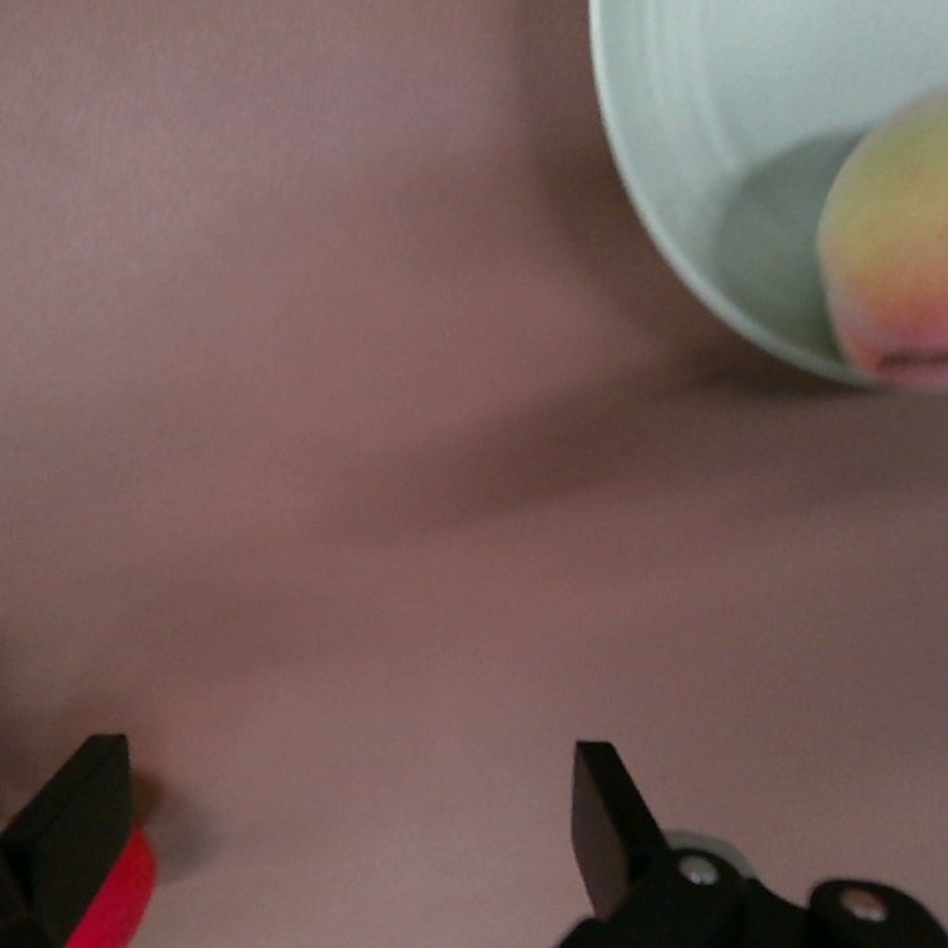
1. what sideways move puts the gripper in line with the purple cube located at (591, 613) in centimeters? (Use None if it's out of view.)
None
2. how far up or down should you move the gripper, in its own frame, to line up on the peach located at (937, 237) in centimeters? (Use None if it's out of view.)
up: 11.7 centimetres
